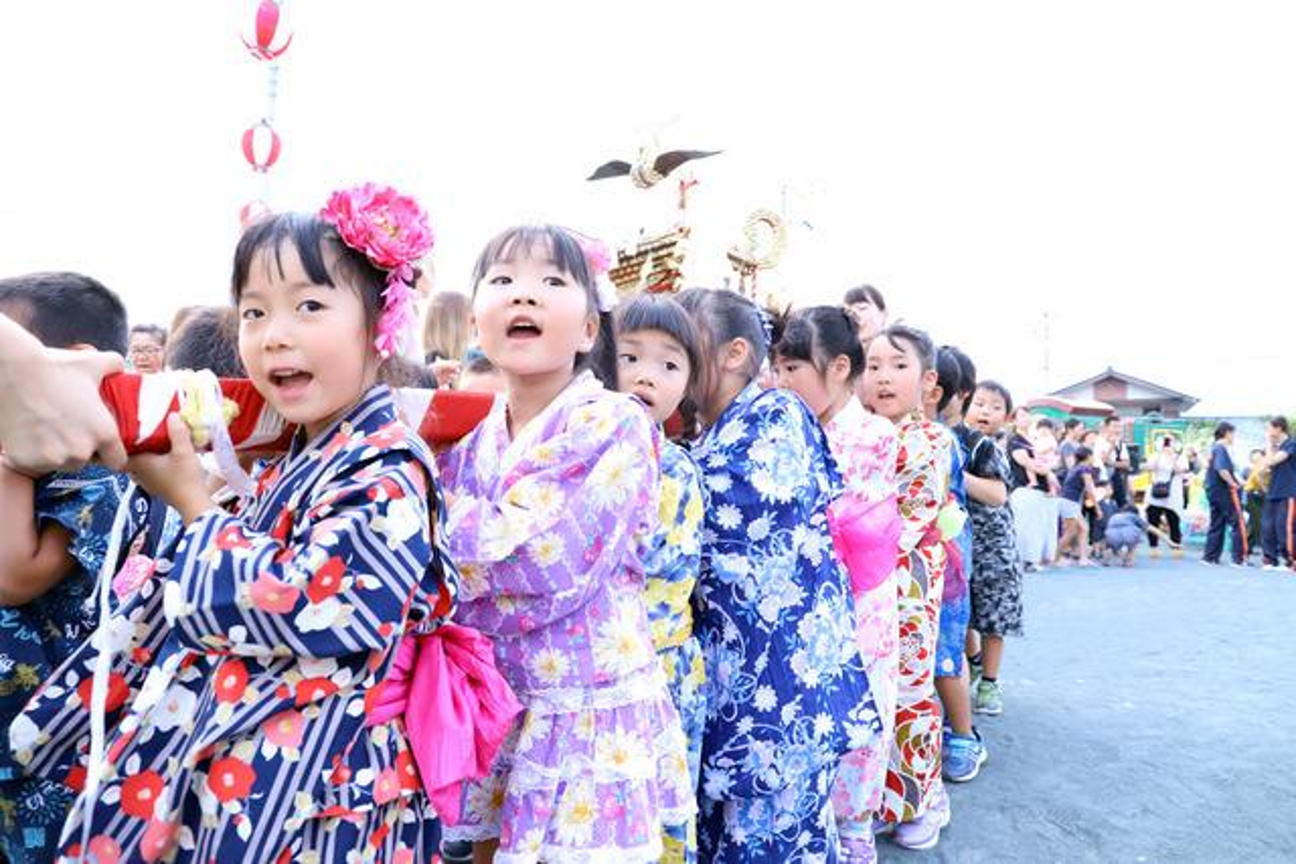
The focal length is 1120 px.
what is distance of the pink flower hair ornament at column 383, row 247 to the camera
Give it in feet. Number only.
5
